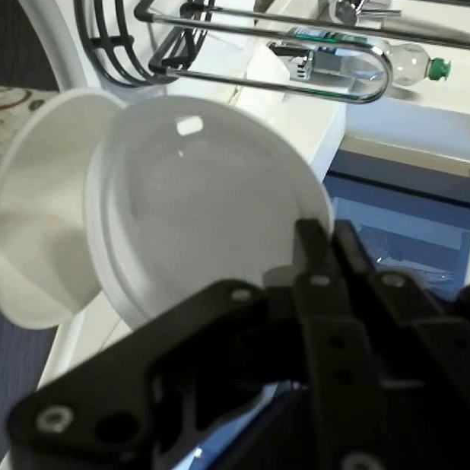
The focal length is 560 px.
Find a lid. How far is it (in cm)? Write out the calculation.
Pixel: (201, 185)
Endpoints: (87, 232), (302, 158)
Apparent span = √((302 - 87)² + (232 - 158)²) = 227 px
True span ≈ 8.1 cm
Distance from the camera = focal length · true span / apparent span = 560 · 8.1 / 227 = 20.0 cm
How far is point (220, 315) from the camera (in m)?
0.111
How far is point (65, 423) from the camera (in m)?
0.084
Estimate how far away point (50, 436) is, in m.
0.081
